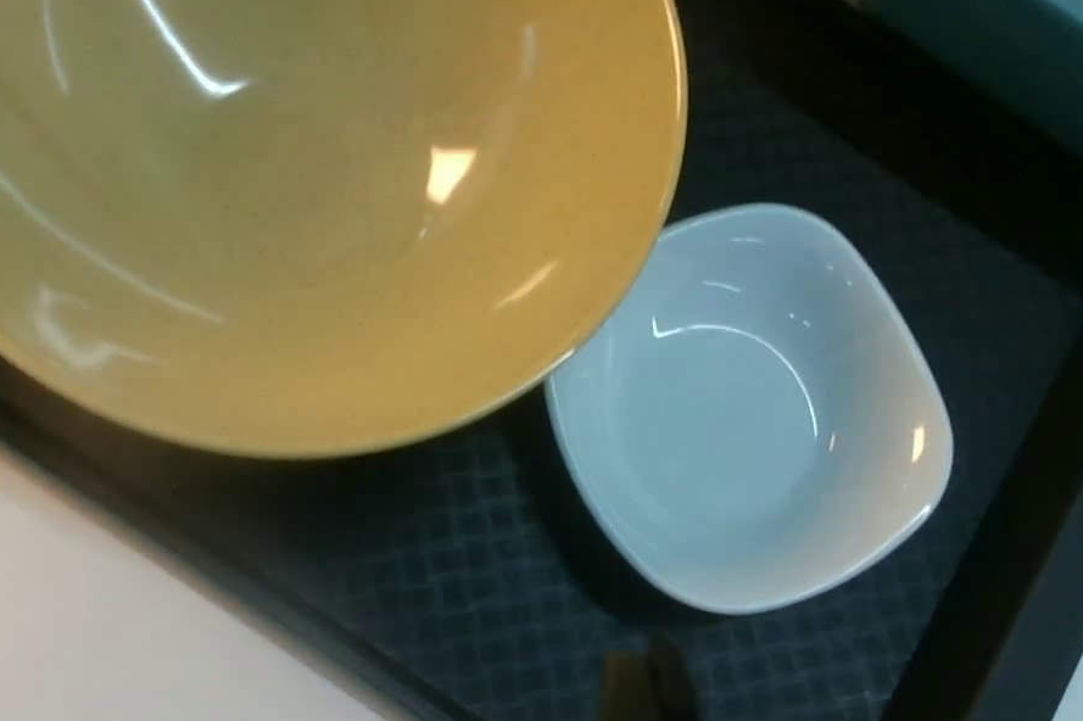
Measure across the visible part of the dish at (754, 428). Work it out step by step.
Physical span ≈ 13.0 cm
Edges: (590, 508), (901, 316)
Span in the image = √((901 − 590)² + (508 − 316)²) = 365 px
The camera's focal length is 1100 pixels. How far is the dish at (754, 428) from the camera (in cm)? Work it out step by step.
Distance = focal length × physical span / span in the image = 1100 × 13.0 / 365 = 39.2 cm
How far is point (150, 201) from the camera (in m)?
0.36
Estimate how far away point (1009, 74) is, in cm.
40.8
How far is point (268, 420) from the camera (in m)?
0.29
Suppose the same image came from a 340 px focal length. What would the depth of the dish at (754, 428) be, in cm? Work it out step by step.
Distance = focal length × physical span / span in the image = 340 × 13.0 / 365 = 12.1 cm
